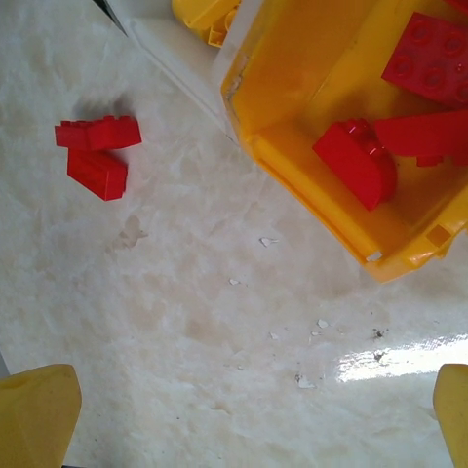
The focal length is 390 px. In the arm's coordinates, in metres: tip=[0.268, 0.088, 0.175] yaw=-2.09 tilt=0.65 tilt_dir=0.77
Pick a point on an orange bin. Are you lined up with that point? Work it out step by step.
Orange bin: at (328, 210)
Where the gripper would land if lowered straight down: (389, 265)
Gap right in the image ≈ -0.042 m
Gap up in the image ≈ 0.016 m
Image right, in the arm's axes = (cos(yaw), sin(yaw)) = (cos(-2.09), sin(-2.09)) = (-0.496, -0.868)
Image up, in the arm's axes = (-sin(yaw), cos(yaw)) = (0.868, -0.496)
Move = gap right · image right + gap up · image up = -0.042 · (-0.496, -0.868) + 0.016 · (0.868, -0.496) = (0.035, 0.029) m
New position = tip + move = (0.268, 0.088) + (0.035, 0.029) = (0.303, 0.117) m
Length of the move = √(0.035² + 0.029²) = 0.045 m
Lined up (within 0.02 m)? 0.045 ≥ 0.02, so no
